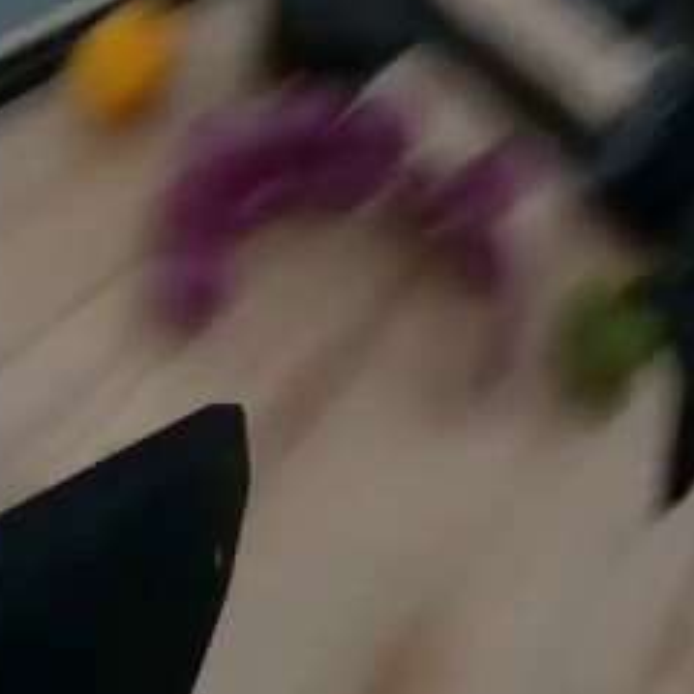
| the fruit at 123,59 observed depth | 58.3 cm |
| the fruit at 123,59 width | 5.3 cm |
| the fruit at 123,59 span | 8.8 cm |
